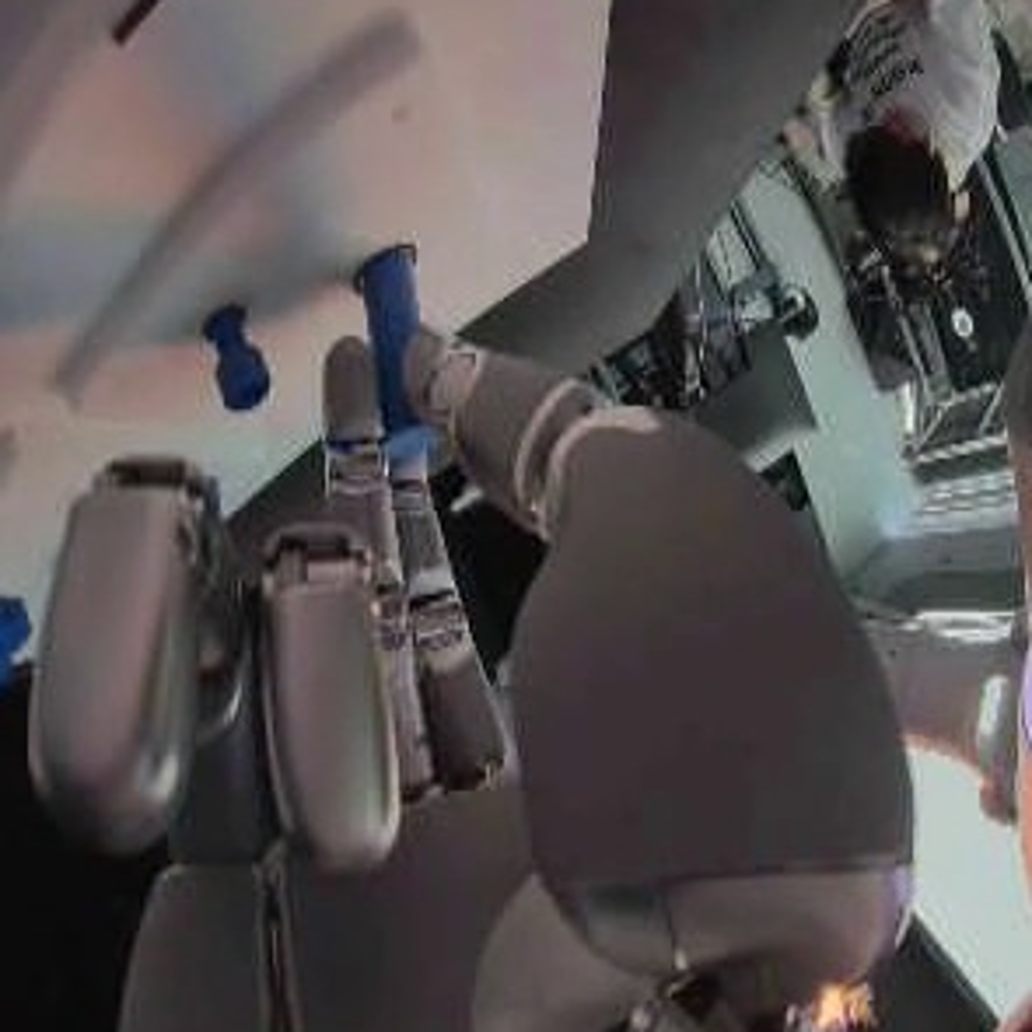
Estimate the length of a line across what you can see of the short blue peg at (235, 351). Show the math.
Actual size ≈ 2.3 cm
Opposite edges: (224, 310), (251, 407)
Size in pixels = √((251 - 224)² + (407 - 310)²) = 101 px
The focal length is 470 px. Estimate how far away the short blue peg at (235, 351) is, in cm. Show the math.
Depth = focal length × actual size / size in pixels = 470 × 2.3 / 101 = 10.7 cm
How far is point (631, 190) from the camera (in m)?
0.211
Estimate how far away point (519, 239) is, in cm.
18.7
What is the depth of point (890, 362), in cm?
243.9
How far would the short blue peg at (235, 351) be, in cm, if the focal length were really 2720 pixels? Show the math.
Depth = focal length × actual size / size in pixels = 2720 × 2.3 / 101 = 61.9 cm
